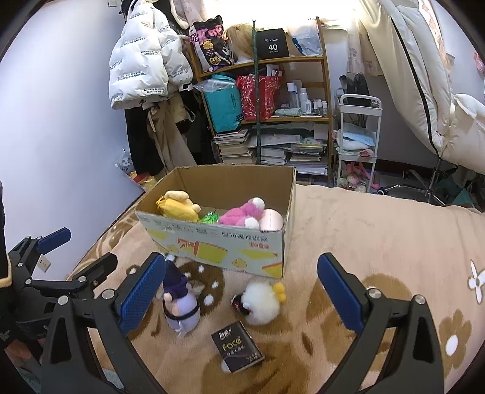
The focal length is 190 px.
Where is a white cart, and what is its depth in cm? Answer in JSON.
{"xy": [346, 108], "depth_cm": 61.2}
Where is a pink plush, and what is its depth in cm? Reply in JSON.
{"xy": [248, 214], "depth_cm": 25.5}
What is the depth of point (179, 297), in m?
0.207
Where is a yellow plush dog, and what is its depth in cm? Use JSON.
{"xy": [174, 204], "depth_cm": 29.4}
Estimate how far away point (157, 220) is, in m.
0.259
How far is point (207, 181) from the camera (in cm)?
37.3
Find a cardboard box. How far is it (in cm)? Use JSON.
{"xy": [219, 188], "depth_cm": 37.3}
